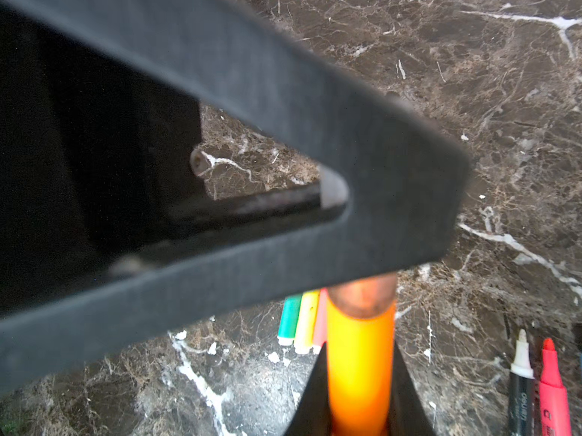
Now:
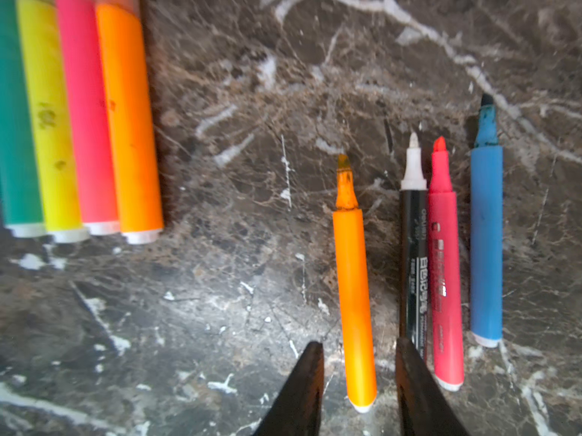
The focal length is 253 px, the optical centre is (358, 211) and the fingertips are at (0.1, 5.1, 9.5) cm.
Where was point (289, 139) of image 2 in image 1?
[434, 314]
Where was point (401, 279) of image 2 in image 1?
out of view
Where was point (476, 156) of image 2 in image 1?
out of view
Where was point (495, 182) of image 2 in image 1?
out of view
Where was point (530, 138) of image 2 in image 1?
out of view
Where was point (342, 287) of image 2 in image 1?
out of view
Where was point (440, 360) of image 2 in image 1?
out of view
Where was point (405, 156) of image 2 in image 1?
[515, 345]
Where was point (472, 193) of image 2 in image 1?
out of view
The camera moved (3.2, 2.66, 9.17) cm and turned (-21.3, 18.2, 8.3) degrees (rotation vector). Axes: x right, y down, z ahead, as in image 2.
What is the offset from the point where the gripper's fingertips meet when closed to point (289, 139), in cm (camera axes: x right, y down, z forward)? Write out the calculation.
Match in image 1: (434, 314)
Lens distortion: small, but non-square pixels can throw off triangulation
Depth by eye ≈ 13.1 cm
Right of the camera ≈ -3.6 cm
Down from the camera ≈ -3.5 cm
Offset = (right, down, depth) − fingertips = (-3.6, -3.5, 13.1) − (0.1, 5.1, 9.5) = (-3.7, -8.6, 3.6) cm
Between the fingers? no
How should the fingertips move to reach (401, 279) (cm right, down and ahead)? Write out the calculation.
Match in image 1: out of view, so can't triangulate
Depth by eye ≈ 12.7 cm
Right of the camera ≈ 2.2 cm
Down from the camera ≈ 3.2 cm
Offset = (right, down, depth) − fingertips = (2.2, 3.2, 12.7) − (0.1, 5.1, 9.5) = (2.1, -1.9, 3.2) cm
Between the fingers? no
